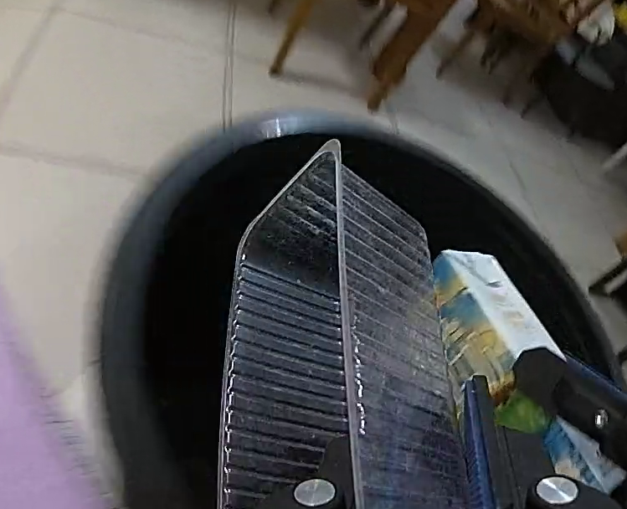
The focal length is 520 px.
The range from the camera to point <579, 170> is 275.1 cm.
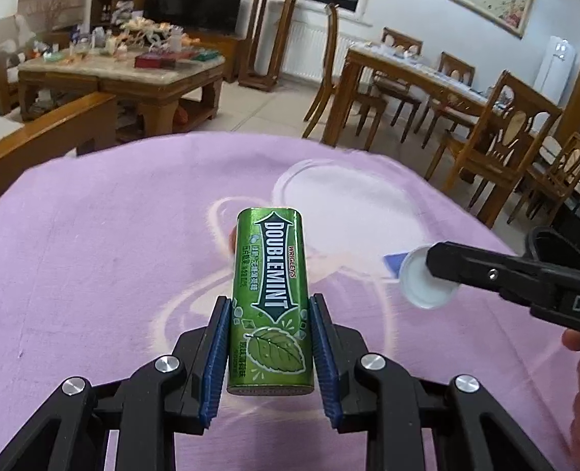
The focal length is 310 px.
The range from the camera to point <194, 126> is 203.3 cm.
